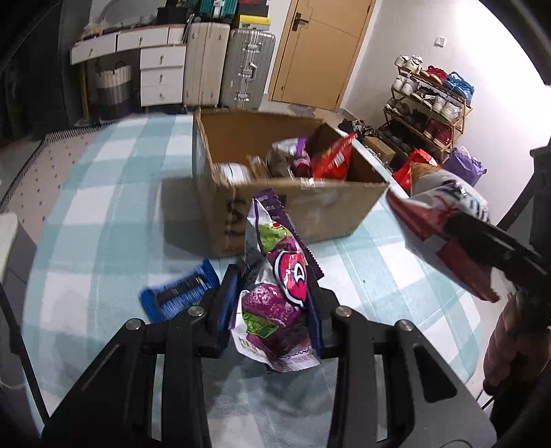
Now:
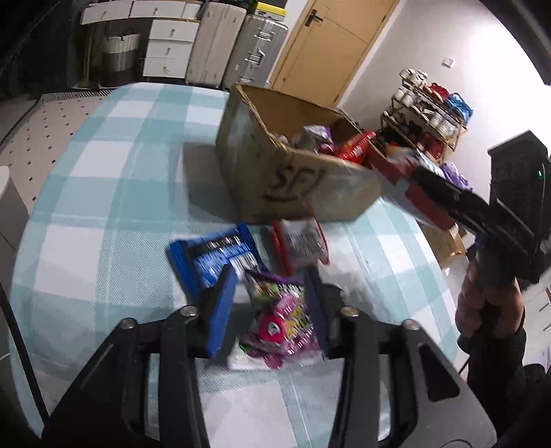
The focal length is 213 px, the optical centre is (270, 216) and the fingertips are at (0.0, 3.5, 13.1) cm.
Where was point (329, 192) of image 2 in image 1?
[303, 214]
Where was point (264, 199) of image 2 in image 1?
[228, 234]
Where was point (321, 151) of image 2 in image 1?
[294, 168]
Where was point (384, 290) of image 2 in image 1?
[385, 310]
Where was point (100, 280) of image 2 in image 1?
[90, 319]
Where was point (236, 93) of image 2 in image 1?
[195, 124]
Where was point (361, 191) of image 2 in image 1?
[343, 205]
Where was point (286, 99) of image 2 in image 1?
[253, 118]
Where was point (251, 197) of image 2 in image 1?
[215, 233]
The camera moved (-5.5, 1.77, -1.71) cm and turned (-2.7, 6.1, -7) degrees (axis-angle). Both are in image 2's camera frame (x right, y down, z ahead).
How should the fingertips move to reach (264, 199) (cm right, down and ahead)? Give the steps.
Same point in image 1: (228, 234)
Lens distortion: small
Without the rotation = (228, 234) rotated by (2.7, -6.1, 7) degrees = (203, 218)
Parallax in x = 203 - 264 = -61 px
Pixels from centre = 203 - 270 = -67 px
Depth = (focal length · move right - pixels from centre · move ahead) / parallax = (213 · (-5.5) - (-67) · (-1.71)) / (-61) = (-1171.5 - 114.57) / (-61) = -1286.07 / (-61) = 21.1 cm
Right of the camera = (x - centre x) · depth / focal length = (264 - 270) · 21.1 / 213 = -0.6 cm
Down from the camera = (y - centre y) · depth / focal length = (199 - 216) · 21.1 / 213 = -1.7 cm
Offset = (right, down, depth) - fingertips = (-0.6, -1.7, 21.1) - (0.0, 3.5, 13.1) = (-0.6, -5.2, 8.0) cm
Would the fingertips close on that exact spot? no
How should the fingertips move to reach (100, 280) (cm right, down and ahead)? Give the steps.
Same point in image 1: (90, 319)
Lens distortion: too large to triangulate
Depth ≈ 13.4 cm
Right of the camera ≈ -14.7 cm
Down from the camera ≈ 5.6 cm
Offset = (right, down, depth) - fingertips = (-14.7, 5.6, 13.4) - (0.0, 3.5, 13.1) = (-14.7, 2.1, 0.3) cm
Would the fingertips close on that exact spot? no
